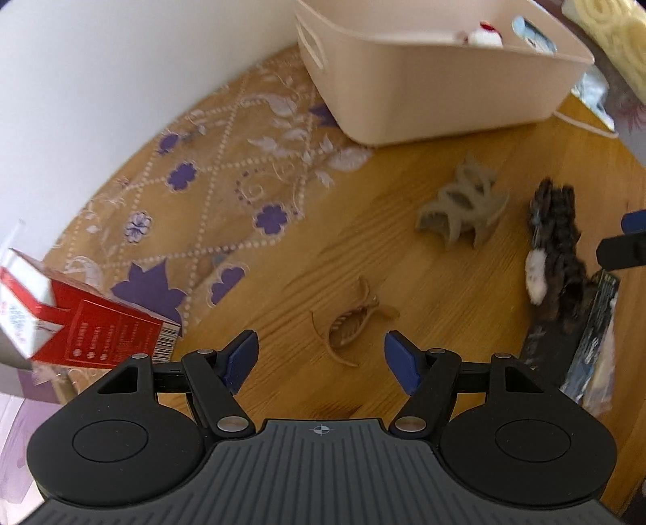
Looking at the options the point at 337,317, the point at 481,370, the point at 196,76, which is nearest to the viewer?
the point at 481,370

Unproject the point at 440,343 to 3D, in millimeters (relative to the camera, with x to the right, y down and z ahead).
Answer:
(76, 50, 185)

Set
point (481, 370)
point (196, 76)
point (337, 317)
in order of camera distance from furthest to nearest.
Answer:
point (196, 76) > point (337, 317) > point (481, 370)

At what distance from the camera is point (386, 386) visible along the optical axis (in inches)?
7.02

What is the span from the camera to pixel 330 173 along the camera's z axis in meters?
0.23

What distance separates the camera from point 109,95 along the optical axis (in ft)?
0.64

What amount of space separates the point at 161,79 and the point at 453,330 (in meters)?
0.35

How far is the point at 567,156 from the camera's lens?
0.24m

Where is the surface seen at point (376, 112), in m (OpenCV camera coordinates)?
(0.037, -0.113, 0.195)

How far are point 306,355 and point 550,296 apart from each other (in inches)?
7.02

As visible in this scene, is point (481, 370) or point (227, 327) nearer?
point (481, 370)

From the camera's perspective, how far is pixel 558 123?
0.26 meters

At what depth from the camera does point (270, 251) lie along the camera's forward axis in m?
0.21

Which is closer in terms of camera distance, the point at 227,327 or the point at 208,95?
the point at 227,327

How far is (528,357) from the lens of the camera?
0.566ft

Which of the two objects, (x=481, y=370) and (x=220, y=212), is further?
(x=220, y=212)

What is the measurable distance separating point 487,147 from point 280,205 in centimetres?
19.9

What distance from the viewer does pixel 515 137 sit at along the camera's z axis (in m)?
0.24

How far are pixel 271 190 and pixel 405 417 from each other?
0.20m

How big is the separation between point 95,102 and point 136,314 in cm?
21.7

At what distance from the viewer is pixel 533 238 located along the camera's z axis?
208 millimetres

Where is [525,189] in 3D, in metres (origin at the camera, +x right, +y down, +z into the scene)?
(0.182, -0.072, 0.223)

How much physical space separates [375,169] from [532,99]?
0.18 m
